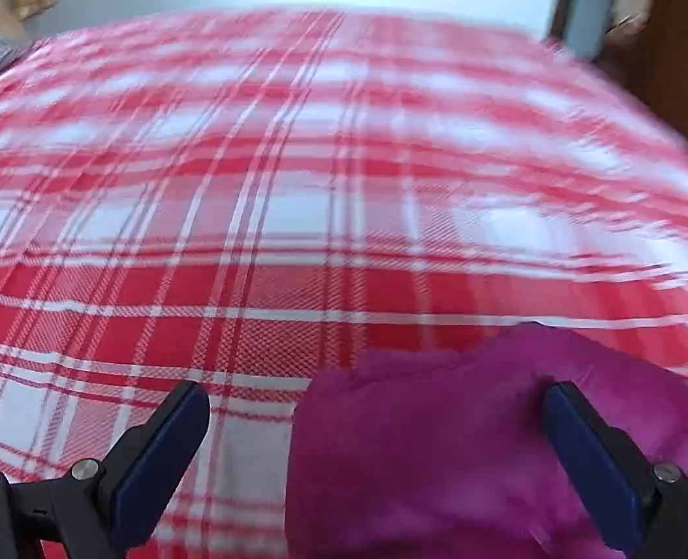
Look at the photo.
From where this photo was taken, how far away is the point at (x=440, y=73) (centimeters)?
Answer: That's 50.3 cm.
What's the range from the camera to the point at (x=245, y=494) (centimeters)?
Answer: Maybe 15.0 cm.
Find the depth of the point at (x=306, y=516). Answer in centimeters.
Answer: Maybe 11.6 cm.
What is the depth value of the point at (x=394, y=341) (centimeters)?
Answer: About 20.7 cm from the camera.
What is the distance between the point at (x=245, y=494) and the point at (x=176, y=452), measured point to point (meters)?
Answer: approx 0.076 m
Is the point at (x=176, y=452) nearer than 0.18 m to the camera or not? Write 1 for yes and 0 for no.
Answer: 1
